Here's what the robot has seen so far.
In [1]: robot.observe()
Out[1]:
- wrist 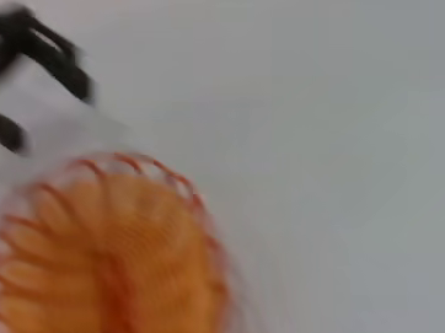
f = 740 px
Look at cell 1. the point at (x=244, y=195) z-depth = 50.7 cm.
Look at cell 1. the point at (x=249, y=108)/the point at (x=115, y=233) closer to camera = The point at (x=115, y=233).
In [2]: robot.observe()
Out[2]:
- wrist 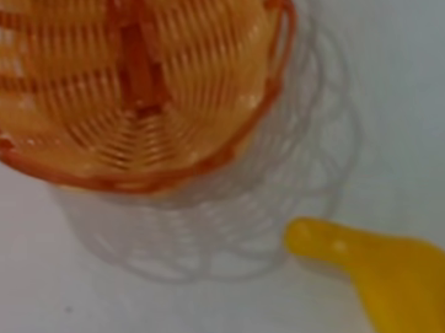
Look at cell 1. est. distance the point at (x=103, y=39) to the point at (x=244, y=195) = 23.6 cm.
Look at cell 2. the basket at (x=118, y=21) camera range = 31.5 cm.
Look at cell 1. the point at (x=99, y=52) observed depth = 64.8 cm.
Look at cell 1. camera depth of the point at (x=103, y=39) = 66.2 cm.
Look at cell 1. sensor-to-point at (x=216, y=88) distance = 59.6 cm.
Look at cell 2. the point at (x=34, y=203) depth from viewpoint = 28.7 cm.
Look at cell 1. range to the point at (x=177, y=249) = 45.7 cm.
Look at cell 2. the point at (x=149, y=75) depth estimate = 30.0 cm.
